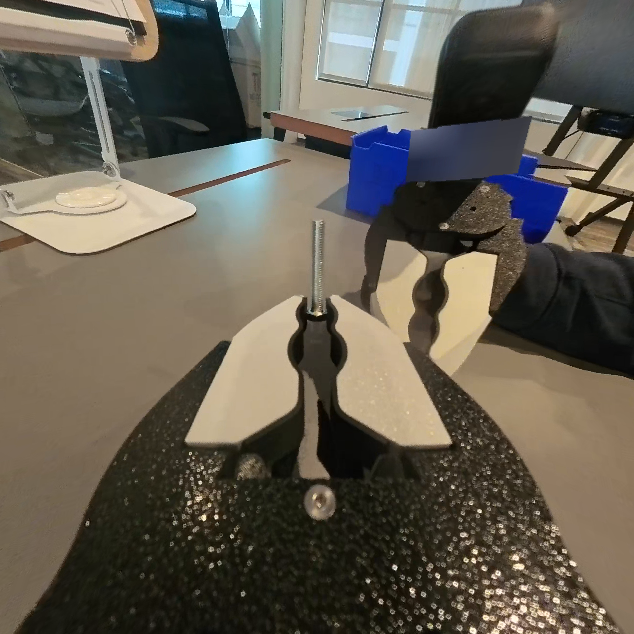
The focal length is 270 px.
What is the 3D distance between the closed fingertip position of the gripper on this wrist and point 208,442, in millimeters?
93

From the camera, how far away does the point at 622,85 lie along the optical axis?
171.3 cm

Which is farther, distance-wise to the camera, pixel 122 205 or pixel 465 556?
pixel 122 205

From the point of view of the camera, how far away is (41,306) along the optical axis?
21.5cm

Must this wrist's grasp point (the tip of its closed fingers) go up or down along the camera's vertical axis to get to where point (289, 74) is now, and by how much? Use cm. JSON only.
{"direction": "up", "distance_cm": 311.7}

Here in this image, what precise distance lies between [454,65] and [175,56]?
4.199ft

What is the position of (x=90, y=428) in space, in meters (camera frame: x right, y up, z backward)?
(-0.132, -0.065, -0.155)

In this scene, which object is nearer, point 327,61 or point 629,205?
point 629,205

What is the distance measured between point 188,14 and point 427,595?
5.001 ft

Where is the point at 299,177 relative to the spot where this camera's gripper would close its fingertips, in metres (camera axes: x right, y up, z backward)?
(-0.036, 0.280, -0.407)

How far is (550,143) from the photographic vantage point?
206.4cm

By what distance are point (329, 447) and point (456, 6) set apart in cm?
434.0

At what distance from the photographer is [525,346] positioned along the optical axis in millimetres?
257

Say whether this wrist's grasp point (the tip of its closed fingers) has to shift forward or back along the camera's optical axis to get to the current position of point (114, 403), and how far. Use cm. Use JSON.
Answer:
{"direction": "forward", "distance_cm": 2.3}

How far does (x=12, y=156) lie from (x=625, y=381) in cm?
366.4

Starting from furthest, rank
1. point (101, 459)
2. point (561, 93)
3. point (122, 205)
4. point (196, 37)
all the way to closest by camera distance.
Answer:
point (561, 93)
point (196, 37)
point (122, 205)
point (101, 459)

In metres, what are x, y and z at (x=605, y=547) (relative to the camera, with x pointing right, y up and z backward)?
(0.157, -0.125, -0.144)

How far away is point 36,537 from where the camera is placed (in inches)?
4.69

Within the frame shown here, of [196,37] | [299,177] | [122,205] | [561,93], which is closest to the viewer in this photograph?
[122,205]

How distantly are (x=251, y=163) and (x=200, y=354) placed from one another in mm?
524

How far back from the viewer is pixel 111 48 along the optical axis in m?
0.291

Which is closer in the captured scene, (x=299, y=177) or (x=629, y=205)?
(x=299, y=177)

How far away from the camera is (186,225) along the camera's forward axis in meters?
0.343

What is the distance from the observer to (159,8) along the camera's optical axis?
881 mm

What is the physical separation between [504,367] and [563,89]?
2720mm

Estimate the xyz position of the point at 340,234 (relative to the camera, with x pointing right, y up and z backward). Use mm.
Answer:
(34, 118, -381)

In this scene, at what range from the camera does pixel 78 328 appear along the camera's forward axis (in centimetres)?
20.4
